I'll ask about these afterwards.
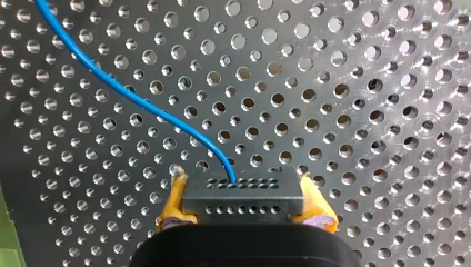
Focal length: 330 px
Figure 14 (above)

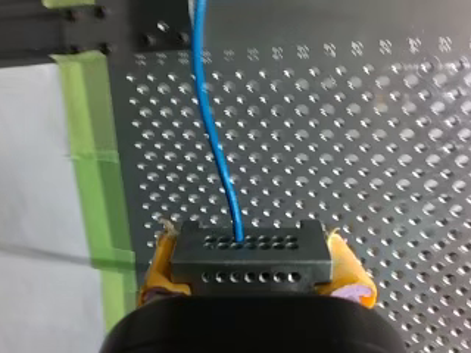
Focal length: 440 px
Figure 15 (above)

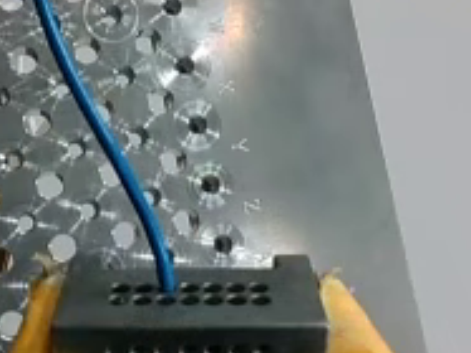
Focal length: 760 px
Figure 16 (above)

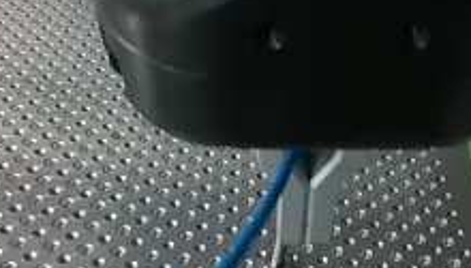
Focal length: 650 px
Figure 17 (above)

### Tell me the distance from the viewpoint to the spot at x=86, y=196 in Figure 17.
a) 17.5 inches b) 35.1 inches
a) 17.5 inches

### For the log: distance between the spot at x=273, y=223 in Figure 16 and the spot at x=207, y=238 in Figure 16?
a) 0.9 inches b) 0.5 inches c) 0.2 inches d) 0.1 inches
a) 0.9 inches

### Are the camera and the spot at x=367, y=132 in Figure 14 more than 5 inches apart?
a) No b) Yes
b) Yes

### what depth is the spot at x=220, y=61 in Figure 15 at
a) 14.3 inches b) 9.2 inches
a) 14.3 inches

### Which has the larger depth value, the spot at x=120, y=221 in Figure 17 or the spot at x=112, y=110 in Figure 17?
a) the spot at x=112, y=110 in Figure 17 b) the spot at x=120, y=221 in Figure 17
a) the spot at x=112, y=110 in Figure 17

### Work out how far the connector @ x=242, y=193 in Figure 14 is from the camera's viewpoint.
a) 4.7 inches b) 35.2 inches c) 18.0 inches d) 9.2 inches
a) 4.7 inches

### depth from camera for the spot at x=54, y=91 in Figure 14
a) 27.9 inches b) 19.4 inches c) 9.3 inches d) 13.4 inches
c) 9.3 inches

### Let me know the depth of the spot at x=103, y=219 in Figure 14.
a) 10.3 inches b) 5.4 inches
a) 10.3 inches

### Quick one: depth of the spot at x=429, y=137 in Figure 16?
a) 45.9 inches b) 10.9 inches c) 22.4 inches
b) 10.9 inches

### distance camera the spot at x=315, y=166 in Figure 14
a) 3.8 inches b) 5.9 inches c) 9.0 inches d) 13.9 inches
c) 9.0 inches

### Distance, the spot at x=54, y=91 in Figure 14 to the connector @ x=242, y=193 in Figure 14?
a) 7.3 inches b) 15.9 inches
a) 7.3 inches

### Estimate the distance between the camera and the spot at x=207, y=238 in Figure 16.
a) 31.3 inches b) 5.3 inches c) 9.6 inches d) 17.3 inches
c) 9.6 inches

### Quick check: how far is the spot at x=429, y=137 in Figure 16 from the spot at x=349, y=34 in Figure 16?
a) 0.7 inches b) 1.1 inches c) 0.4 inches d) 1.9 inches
d) 1.9 inches

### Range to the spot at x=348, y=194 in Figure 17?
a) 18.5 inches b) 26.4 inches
a) 18.5 inches

